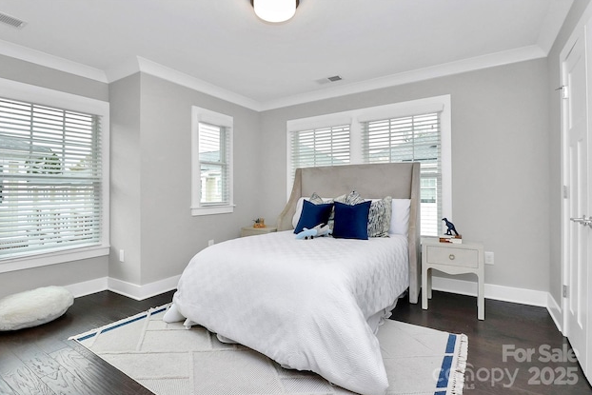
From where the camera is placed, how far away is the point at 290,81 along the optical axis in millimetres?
3928

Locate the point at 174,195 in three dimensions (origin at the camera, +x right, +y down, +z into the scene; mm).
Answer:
(-1417, -23, 3637)

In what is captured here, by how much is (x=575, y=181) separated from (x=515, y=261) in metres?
1.26

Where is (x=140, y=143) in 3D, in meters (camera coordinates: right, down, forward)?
(-1.64, -0.57, 3.29)

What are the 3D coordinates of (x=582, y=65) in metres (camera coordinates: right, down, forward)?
(1.79, -0.83, 1.95)

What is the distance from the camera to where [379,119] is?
3869 millimetres

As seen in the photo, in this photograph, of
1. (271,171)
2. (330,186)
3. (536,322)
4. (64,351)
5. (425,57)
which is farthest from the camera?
(271,171)

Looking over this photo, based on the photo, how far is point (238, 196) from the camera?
14.9ft

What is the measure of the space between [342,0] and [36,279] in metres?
3.76

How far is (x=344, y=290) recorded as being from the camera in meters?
1.75

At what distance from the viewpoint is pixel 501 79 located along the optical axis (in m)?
3.17

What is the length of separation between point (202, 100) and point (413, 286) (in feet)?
10.7

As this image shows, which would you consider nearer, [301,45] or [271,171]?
[301,45]

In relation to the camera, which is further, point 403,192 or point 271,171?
point 271,171

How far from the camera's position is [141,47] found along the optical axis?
2.99 metres

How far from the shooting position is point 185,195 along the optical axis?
376cm

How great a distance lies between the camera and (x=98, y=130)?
3561 mm

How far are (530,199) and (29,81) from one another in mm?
4987

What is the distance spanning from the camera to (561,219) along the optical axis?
8.18 ft

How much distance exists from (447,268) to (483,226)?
79 cm

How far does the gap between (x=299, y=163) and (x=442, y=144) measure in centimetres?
194

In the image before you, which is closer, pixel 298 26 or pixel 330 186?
pixel 298 26

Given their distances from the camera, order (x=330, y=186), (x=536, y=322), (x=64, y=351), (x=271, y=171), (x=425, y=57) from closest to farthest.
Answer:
(x=64, y=351) < (x=536, y=322) < (x=425, y=57) < (x=330, y=186) < (x=271, y=171)
